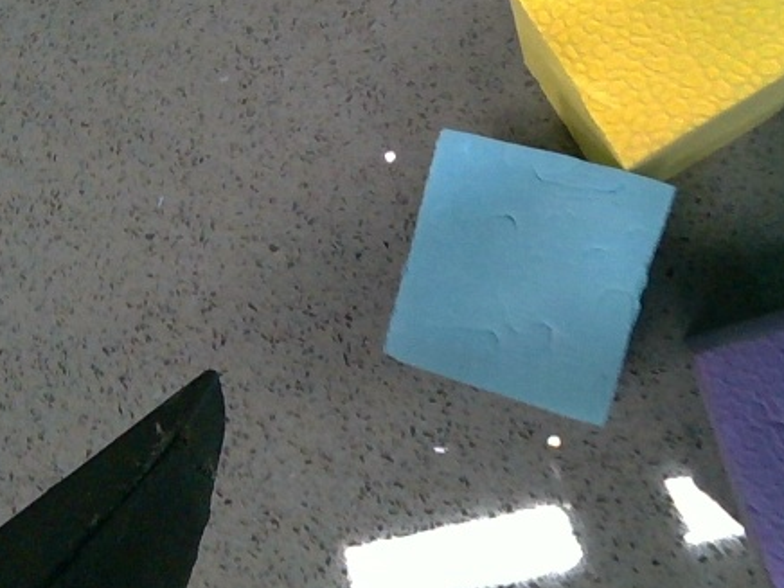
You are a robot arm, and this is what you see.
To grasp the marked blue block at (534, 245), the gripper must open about 5.7 cm.
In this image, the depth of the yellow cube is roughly 16.7 cm.
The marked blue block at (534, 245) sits 17.4 cm from the camera.
